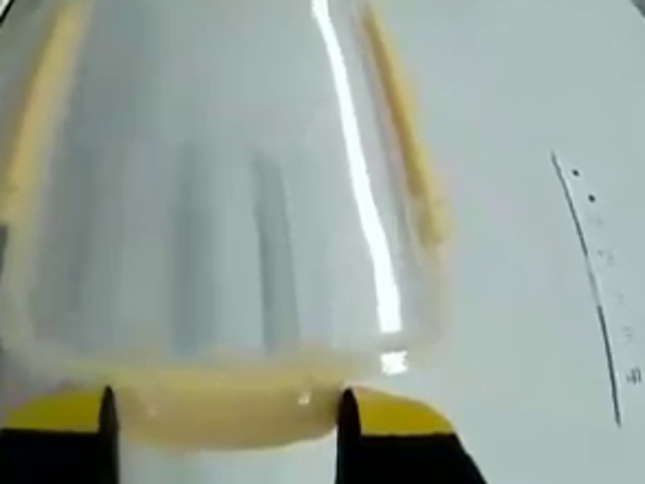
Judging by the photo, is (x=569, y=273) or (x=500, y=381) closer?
(x=500, y=381)

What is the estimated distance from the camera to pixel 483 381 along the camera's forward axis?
1.114 feet

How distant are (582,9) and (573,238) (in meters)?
0.55

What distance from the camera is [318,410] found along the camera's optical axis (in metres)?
0.12

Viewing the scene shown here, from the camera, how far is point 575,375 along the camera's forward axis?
366mm

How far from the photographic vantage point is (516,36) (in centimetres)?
56.6

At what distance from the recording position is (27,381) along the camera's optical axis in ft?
0.82

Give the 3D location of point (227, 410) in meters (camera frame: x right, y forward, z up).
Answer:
(-0.024, 0.119, -0.046)

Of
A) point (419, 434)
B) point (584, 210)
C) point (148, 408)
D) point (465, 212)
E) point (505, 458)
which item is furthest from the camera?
point (584, 210)

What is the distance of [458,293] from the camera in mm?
366

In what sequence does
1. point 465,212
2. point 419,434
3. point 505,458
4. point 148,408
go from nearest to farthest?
point 419,434 → point 148,408 → point 505,458 → point 465,212

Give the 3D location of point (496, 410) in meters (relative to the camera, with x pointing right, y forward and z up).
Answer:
(0.141, 0.333, -0.133)

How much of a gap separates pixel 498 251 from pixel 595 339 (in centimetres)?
14.0

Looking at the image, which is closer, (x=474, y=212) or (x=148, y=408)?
(x=148, y=408)

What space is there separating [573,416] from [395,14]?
471mm

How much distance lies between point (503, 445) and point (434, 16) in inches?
18.97

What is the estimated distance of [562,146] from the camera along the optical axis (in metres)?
0.49

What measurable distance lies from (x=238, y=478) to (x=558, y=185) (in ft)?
1.35

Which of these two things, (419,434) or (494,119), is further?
(494,119)

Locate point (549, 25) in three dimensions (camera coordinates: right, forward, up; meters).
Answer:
(0.378, 0.618, 0.321)

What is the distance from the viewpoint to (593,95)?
56.3cm

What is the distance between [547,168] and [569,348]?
19.4 centimetres

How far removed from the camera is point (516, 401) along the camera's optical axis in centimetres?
34.0
